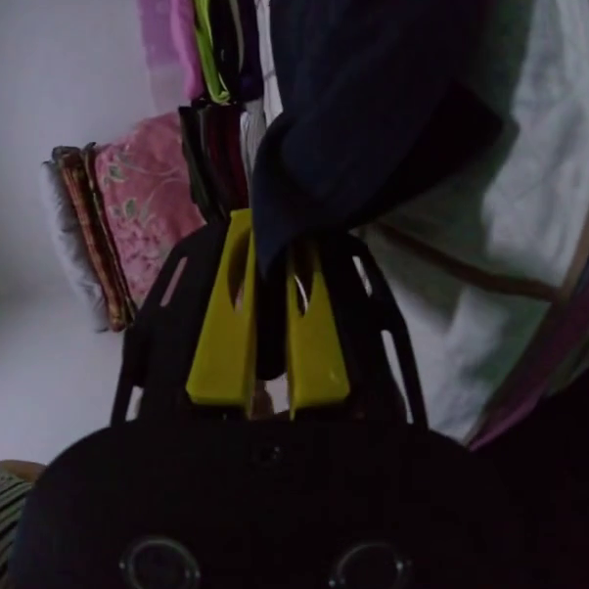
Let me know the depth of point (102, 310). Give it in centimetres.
144.6 centimetres
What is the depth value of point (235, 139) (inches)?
26.8 inches
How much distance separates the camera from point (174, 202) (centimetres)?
102.7 centimetres
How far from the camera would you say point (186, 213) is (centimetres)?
106.4 centimetres
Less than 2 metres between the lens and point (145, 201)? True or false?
True
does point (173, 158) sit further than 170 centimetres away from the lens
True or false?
False
